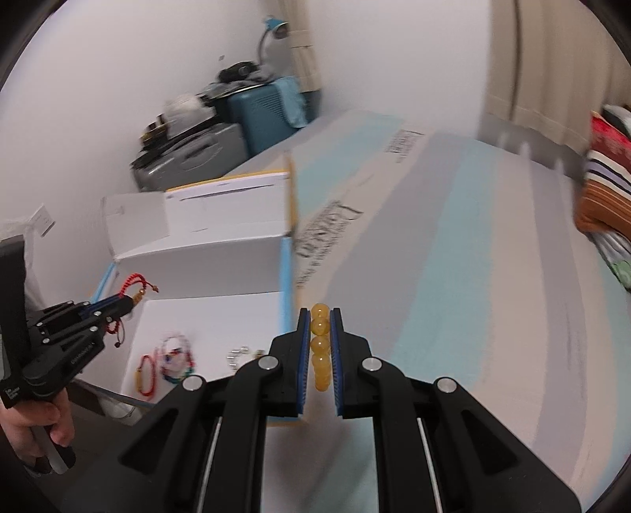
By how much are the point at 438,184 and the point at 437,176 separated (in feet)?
0.167

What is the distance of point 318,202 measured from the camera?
0.605m

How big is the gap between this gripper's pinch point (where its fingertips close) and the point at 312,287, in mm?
288

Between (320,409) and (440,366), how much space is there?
17.7 centimetres

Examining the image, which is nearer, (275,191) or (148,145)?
(275,191)

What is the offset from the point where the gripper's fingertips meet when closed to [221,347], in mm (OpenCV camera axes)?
(-158, 104, 207)

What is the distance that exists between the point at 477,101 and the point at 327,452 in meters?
1.220

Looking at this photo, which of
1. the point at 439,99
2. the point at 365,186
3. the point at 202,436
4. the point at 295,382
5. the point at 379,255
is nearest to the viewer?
the point at 202,436

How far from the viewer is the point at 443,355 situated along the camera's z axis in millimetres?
304

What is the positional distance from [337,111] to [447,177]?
2.406 feet

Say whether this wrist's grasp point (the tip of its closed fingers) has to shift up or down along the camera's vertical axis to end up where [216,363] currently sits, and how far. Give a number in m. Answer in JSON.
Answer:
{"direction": "down", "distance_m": 0.124}

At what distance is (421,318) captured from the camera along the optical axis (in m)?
0.354

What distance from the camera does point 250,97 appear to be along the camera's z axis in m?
0.806

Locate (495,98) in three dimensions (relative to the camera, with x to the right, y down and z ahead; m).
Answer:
(0.661, -0.607, 0.596)

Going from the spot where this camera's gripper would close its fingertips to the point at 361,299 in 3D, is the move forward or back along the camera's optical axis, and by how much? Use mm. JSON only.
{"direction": "forward", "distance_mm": 262}

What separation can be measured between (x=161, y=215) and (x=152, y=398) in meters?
0.433

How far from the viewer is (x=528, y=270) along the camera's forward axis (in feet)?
1.304

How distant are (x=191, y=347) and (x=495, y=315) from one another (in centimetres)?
51.6

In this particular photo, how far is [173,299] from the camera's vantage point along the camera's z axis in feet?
1.325

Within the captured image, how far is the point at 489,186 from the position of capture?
0.616 metres

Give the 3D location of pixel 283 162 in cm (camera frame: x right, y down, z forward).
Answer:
(-13.5, -32.7, 78.8)

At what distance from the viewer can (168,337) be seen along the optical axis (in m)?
0.346

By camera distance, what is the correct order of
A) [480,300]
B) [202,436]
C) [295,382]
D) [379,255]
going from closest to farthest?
[202,436], [295,382], [480,300], [379,255]

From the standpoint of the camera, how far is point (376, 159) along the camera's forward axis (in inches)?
30.19

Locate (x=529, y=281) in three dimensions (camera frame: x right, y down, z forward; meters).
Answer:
(0.441, 0.052, 0.377)

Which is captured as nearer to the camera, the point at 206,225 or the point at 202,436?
the point at 202,436
